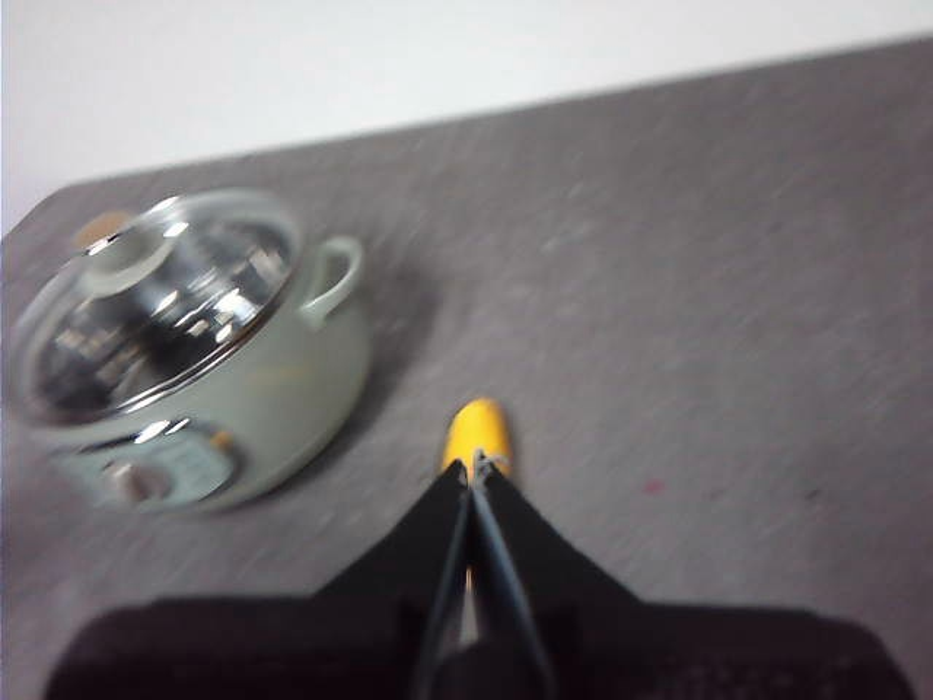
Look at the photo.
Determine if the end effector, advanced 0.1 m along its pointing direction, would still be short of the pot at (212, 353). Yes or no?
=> Yes
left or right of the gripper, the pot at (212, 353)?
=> left
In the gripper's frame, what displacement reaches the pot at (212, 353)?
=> Left: 0.159 m, down: 0.074 m, forward: 0.254 m
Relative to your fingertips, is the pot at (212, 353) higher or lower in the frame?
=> Higher
